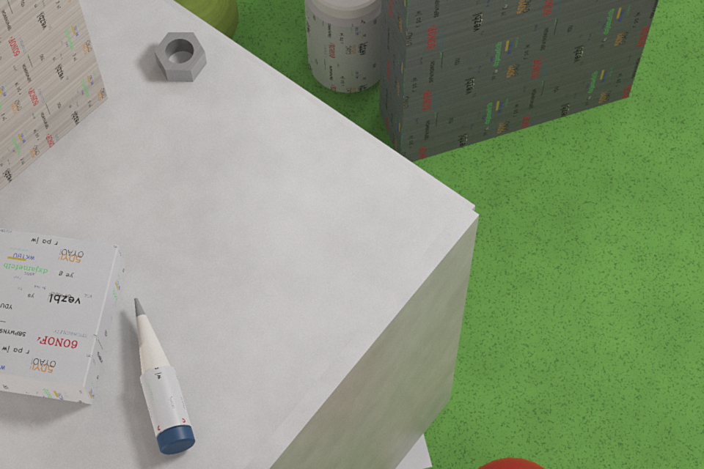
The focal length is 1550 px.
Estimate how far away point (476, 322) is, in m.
1.19
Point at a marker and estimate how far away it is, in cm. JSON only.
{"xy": [162, 391], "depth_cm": 80.8}
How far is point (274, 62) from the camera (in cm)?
128.6
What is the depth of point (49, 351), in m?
0.81
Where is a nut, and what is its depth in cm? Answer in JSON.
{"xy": [177, 45], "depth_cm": 91.1}
